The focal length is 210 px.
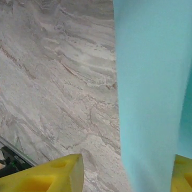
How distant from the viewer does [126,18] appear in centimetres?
14.3

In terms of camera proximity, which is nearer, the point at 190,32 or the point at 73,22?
the point at 190,32

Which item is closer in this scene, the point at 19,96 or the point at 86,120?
the point at 86,120

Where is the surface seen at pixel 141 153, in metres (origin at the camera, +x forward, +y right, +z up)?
(0.174, 0.039, -0.048)

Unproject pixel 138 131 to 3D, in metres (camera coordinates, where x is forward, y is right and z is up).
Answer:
(0.168, 0.035, -0.029)

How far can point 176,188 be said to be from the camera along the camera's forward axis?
6.2 centimetres

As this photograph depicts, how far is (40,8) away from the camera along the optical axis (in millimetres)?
221

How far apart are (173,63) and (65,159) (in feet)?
0.28

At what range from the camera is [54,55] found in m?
0.23

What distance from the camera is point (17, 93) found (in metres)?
0.35

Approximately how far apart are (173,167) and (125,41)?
0.10 m

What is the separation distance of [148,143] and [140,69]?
0.197ft

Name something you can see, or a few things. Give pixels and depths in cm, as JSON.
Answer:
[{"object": "paper", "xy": [153, 63], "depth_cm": 13.8}]

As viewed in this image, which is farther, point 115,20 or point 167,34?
point 115,20

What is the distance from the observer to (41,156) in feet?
1.20

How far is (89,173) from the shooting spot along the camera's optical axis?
257 millimetres

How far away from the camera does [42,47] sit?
0.24 m

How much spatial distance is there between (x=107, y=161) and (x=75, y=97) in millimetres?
75
